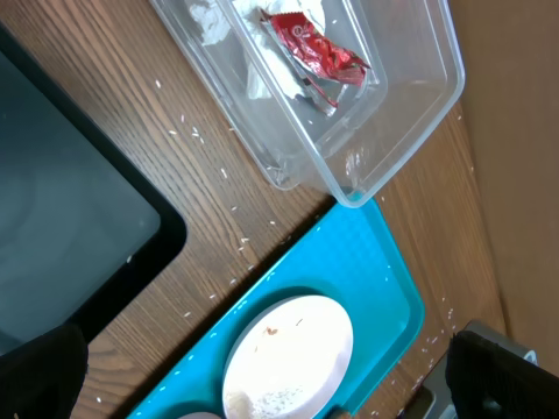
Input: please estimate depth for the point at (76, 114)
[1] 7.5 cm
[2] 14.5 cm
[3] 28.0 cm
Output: 3
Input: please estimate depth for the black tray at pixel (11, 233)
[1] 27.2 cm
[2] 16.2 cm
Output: 1
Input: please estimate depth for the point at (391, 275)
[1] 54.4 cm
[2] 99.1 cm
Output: 1
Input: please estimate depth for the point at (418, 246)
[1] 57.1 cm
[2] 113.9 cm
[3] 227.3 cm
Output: 1
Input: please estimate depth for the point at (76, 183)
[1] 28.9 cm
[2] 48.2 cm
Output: 1
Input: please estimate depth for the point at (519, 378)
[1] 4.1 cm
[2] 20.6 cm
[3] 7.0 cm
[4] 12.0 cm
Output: 3
